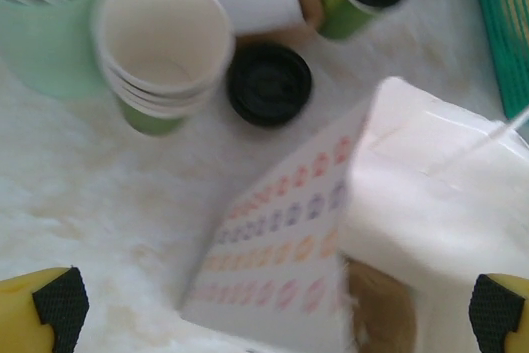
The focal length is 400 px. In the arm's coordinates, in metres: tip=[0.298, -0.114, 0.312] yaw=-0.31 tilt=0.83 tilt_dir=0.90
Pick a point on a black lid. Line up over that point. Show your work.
Black lid: at (269, 83)
Spot straight below the gripper: (159, 275)
Gap right in the image ~ 0.094 m
Gap up in the image ~ 0.200 m
Image right, in the arm's axes = (cos(yaw), sin(yaw)) = (cos(-0.31), sin(-0.31)) = (0.952, -0.305)
Image up, in the arm's axes = (-sin(yaw), cos(yaw)) = (0.305, 0.952)
Move = gap right * image right + gap up * image up = 0.094 * (0.952, -0.305) + 0.200 * (0.305, 0.952) = (0.150, 0.162) m
New position = tip + move = (0.298, -0.114) + (0.150, 0.162) = (0.448, 0.048) m
Length of the move = sqrt(0.150**2 + 0.162**2) = 0.221 m
Already lined up (within 0.02 m)? 0.221 >= 0.02, so no
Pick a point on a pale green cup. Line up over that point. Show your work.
Pale green cup: at (43, 39)
Spot straight below the gripper: (159, 275)
Gap right in the image ~ -0.104 m
Gap up in the image ~ 0.157 m
Image right, in the arm's axes = (cos(yaw), sin(yaw)) = (cos(-0.31), sin(-0.31)) = (0.952, -0.305)
Image up, in the arm's axes = (-sin(yaw), cos(yaw)) = (0.305, 0.952)
Move = gap right * image right + gap up * image up = -0.104 * (0.952, -0.305) + 0.157 * (0.305, 0.952) = (-0.051, 0.181) m
New position = tip + move = (0.298, -0.114) + (-0.051, 0.181) = (0.247, 0.067) m
Length of the move = sqrt((-0.051)**2 + 0.181**2) = 0.188 m
Already lined up (within 0.02 m)? 0.188 >= 0.02, so no
